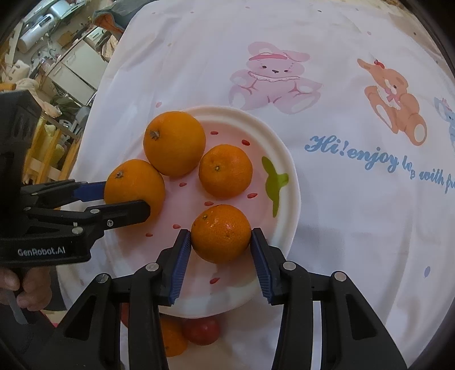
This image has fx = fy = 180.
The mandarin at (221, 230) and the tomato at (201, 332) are 8.7 cm apart.
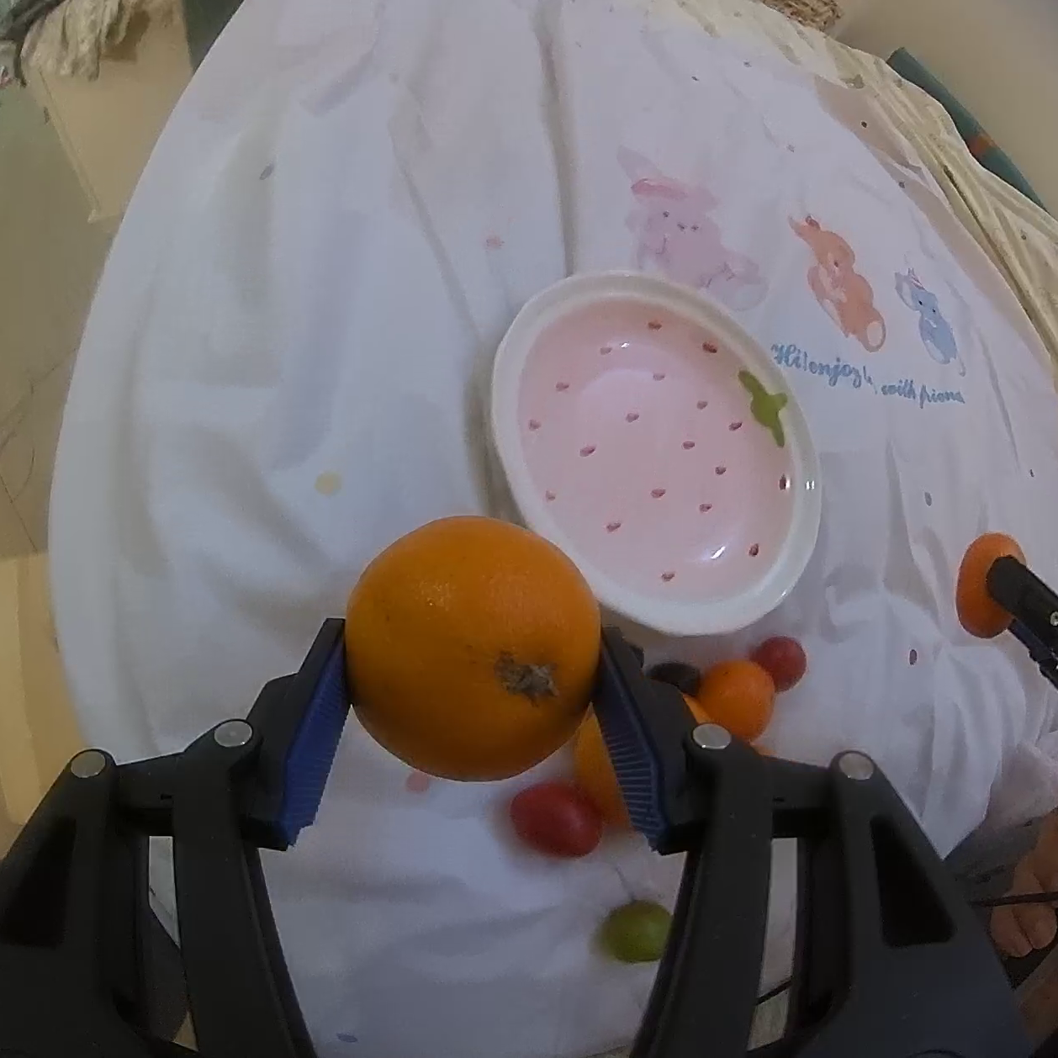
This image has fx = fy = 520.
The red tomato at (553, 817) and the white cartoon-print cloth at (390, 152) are 36.9 cm apart.
